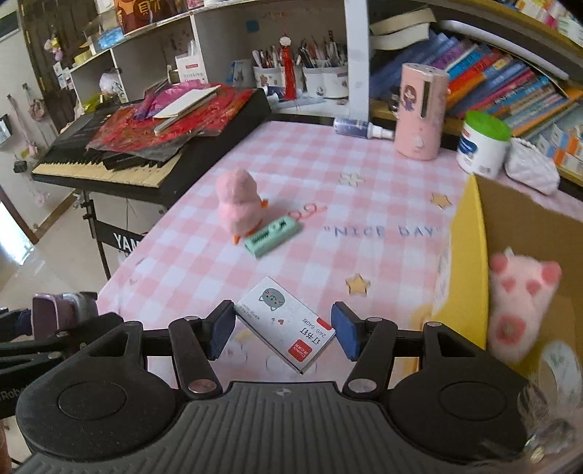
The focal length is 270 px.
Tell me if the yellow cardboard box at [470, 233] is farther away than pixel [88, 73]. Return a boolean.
False
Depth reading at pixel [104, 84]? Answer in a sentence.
Relative to the camera, pixel [104, 84] sits at a depth of 0.848 m.
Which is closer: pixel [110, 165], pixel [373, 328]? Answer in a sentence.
In the depth comparison of pixel [110, 165] and pixel [373, 328], the closer one is pixel [373, 328].
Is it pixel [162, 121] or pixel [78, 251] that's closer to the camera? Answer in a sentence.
In the depth comparison of pixel [162, 121] and pixel [78, 251], the closer one is pixel [162, 121].
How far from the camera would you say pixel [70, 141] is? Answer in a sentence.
Looking through the camera, pixel [70, 141] is about 0.703 m away.
